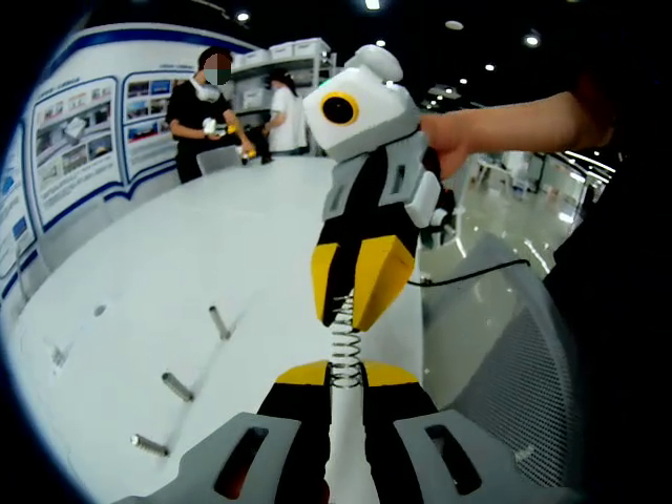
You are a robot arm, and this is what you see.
Input: Report the depth value at pixel (518,205).
Output: 389.4 cm
Input: please estimate depth for pixel (520,323)
Output: 19.1 cm
Input: What's the depth to pixel (435,142)?
Output: 16.5 cm
